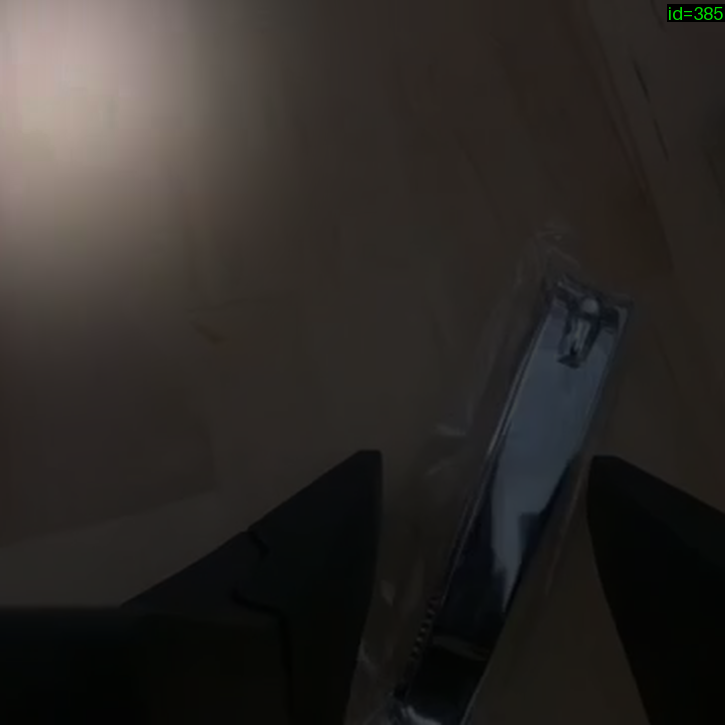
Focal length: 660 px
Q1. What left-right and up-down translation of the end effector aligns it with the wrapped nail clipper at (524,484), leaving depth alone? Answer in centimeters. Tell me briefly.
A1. 0.4 centimetres right and 0.1 centimetres down, roughly.

